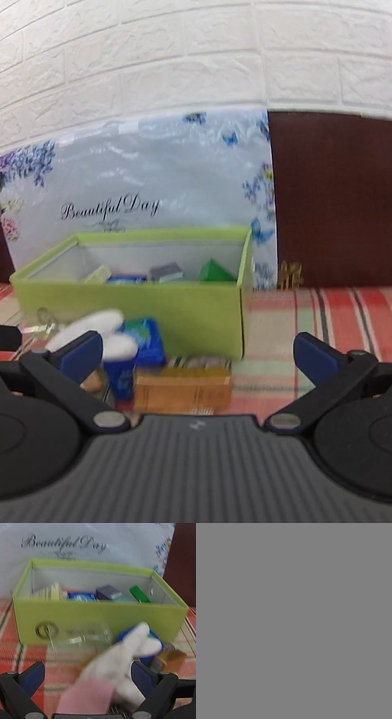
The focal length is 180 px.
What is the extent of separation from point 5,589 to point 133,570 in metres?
0.291

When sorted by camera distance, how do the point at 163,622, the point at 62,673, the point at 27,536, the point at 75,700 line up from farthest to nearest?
the point at 27,536 → the point at 163,622 → the point at 62,673 → the point at 75,700

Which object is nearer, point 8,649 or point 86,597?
point 8,649

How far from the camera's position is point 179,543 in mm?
375

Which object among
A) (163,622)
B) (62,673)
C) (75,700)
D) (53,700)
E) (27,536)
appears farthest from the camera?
(27,536)

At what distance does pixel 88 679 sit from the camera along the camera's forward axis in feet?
0.662

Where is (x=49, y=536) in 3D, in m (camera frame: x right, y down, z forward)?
(-0.094, -0.165, 0.320)

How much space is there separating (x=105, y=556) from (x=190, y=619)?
262mm

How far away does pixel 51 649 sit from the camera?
0.917ft

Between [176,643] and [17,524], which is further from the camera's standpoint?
[176,643]

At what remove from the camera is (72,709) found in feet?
0.577

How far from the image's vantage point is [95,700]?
0.177 metres

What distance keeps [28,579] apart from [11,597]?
0.351 feet

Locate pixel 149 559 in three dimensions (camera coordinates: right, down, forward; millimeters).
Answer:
(119, -140, 388)

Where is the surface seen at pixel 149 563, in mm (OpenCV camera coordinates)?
(121, -131, 394)

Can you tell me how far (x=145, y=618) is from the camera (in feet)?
0.898

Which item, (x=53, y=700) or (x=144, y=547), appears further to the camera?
(x=144, y=547)

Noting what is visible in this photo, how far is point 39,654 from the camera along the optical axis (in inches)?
10.52

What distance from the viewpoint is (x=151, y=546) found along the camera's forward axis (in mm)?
370

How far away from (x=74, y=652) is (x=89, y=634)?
0.037 meters

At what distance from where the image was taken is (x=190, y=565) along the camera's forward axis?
415mm

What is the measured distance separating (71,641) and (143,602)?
0.172 m

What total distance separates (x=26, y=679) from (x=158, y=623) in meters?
0.236
